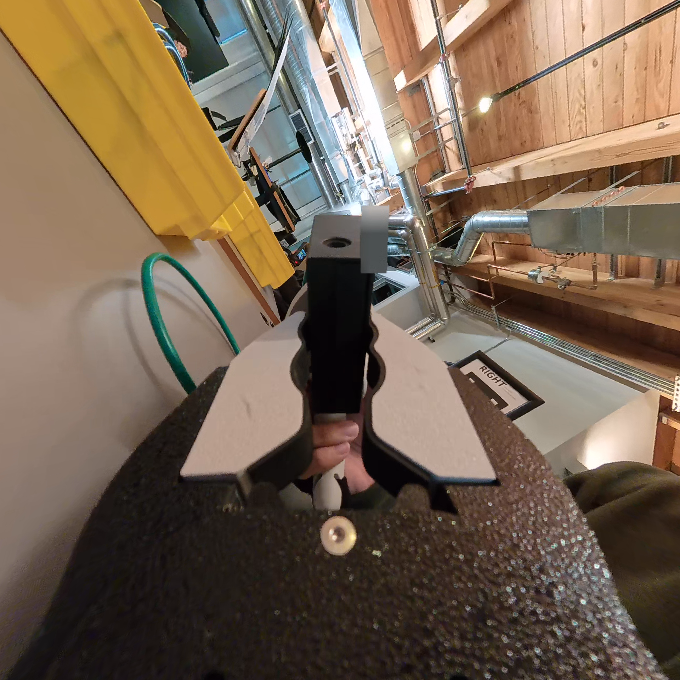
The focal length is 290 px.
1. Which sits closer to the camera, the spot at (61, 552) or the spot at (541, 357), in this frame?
the spot at (61, 552)
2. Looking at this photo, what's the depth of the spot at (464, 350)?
3.82 m
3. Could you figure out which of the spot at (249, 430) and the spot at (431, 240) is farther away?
the spot at (431, 240)
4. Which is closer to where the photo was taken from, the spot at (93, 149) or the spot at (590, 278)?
the spot at (93, 149)
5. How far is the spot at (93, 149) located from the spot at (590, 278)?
3.65 m
